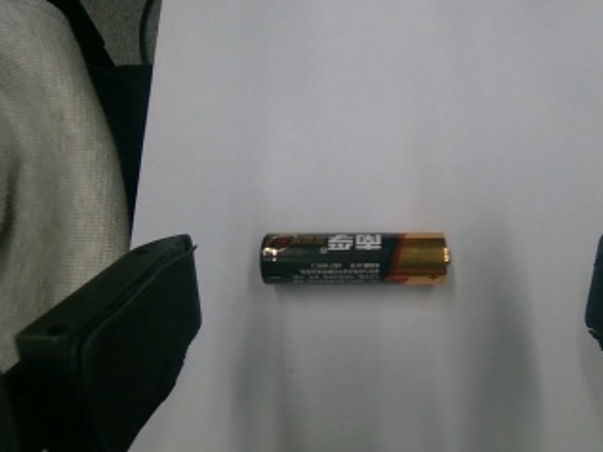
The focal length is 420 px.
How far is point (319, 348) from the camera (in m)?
0.114
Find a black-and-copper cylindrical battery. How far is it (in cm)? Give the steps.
Pixel: (304, 256)
Edges: (260, 258), (449, 258)
Size in pixels = 449 - 260 = 189 px
Actual size: about 4.9 cm
Distance = focal length * actual size / size in pixels = 420 * 4.9 / 189 = 10.9 cm
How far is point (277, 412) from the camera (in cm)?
11.1
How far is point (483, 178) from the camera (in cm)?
12.4
